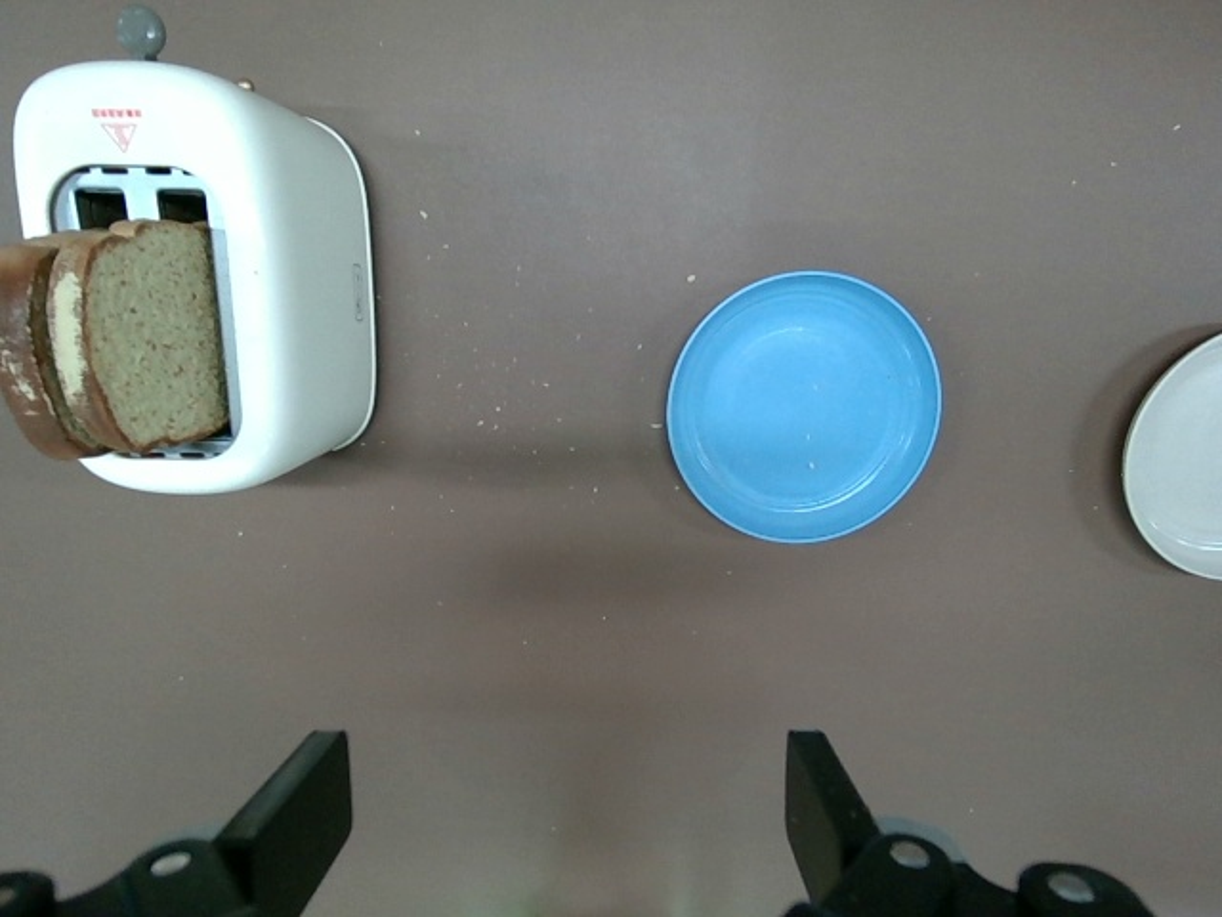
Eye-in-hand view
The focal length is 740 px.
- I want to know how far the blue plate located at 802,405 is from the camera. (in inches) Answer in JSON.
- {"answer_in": 21.7}
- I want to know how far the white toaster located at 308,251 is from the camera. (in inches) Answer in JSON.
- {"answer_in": 16.5}
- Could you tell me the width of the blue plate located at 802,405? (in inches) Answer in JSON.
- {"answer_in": 7.8}
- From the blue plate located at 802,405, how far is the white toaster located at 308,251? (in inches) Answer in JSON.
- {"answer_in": 13.7}
